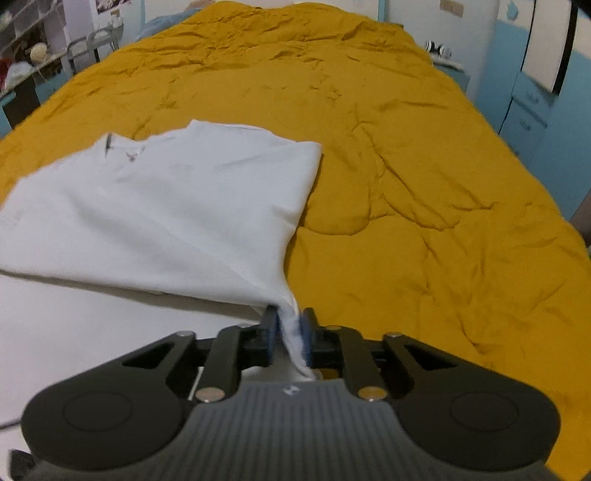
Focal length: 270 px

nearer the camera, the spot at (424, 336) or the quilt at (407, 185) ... The spot at (424, 336)
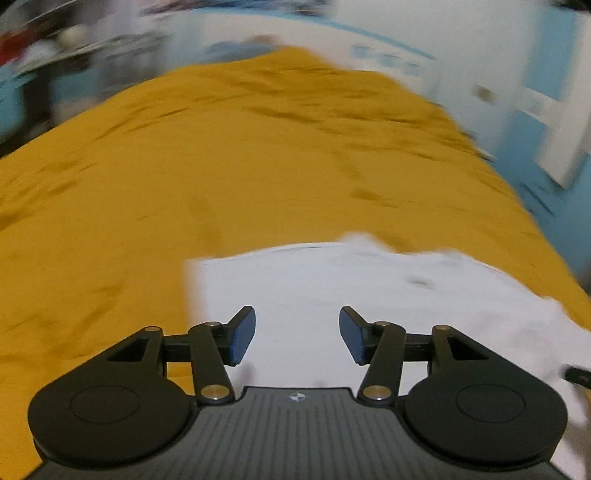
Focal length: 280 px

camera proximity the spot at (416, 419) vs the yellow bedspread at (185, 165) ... The spot at (416, 419)
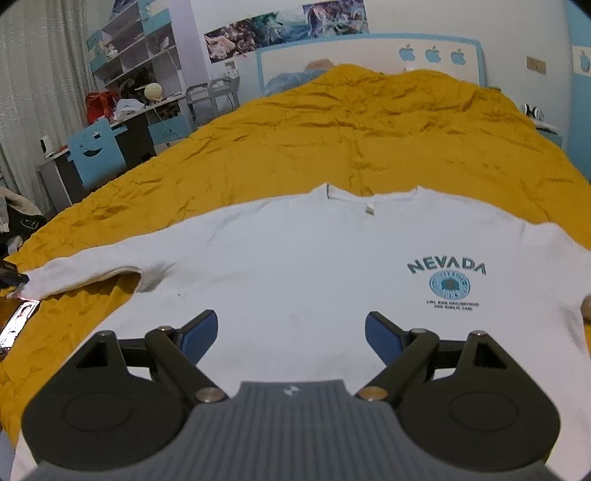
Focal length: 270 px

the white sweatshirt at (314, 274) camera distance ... 11.3 inches
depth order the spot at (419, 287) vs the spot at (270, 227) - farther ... The spot at (270, 227)
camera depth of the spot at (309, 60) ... 62.6 inches
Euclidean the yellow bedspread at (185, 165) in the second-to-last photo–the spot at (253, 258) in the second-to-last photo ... 10.3 inches
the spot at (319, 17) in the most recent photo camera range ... 55.0 inches
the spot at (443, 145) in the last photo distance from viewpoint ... 23.5 inches
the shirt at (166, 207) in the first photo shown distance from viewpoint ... 8.7 inches
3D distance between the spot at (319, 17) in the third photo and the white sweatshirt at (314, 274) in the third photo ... 77.1 inches
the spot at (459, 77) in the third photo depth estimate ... 48.8 inches
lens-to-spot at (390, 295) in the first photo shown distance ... 7.0 inches
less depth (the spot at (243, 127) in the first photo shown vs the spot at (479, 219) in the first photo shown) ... The spot at (479, 219) in the first photo shown
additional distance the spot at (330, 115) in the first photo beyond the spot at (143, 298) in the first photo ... 8.0 inches
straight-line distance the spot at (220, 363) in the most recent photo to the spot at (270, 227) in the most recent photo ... 9.4 inches
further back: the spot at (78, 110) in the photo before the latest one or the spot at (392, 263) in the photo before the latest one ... The spot at (78, 110) in the photo before the latest one
